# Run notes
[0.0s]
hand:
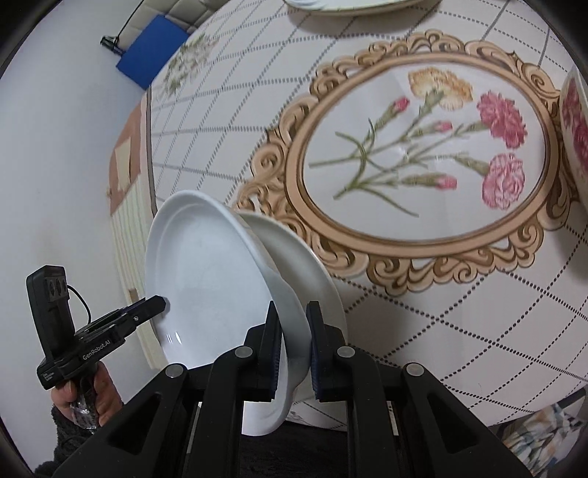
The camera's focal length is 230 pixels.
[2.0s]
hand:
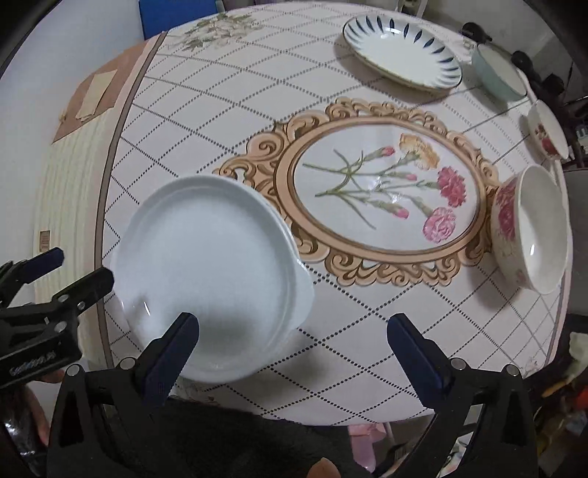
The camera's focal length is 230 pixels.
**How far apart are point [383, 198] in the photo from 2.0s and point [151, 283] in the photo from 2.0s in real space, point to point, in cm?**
26.0 centimeters

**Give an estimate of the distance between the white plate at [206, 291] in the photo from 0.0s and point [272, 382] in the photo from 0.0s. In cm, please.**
12.0 centimeters

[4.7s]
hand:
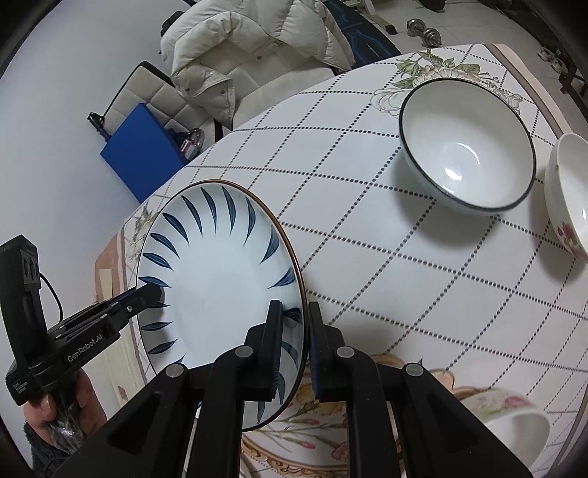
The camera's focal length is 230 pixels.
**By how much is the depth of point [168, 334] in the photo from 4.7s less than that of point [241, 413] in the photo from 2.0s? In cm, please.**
4.9 centimeters

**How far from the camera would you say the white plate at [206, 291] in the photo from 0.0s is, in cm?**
16.9 centimeters

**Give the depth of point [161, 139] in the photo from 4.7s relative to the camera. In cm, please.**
68.6 centimeters

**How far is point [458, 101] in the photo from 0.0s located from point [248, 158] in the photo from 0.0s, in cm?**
20.5 centimeters

